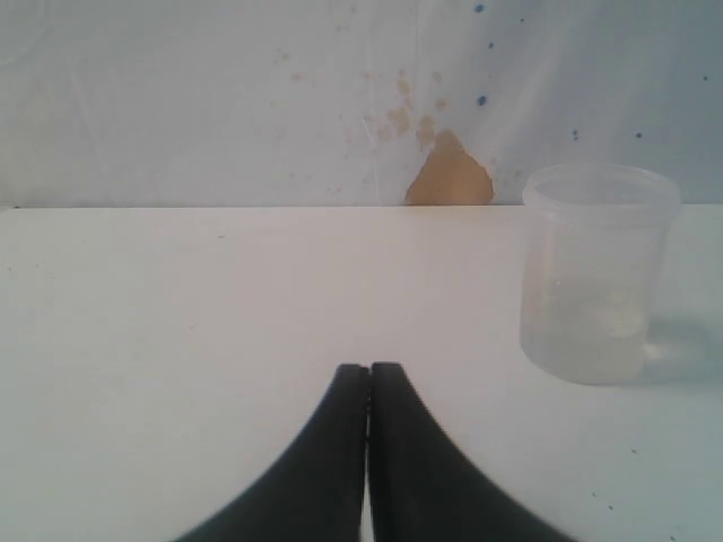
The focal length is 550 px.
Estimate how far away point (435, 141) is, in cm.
67.5
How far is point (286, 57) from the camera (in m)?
0.64
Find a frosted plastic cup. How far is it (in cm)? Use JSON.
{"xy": [601, 219], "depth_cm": 34.6}
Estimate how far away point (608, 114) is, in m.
0.65
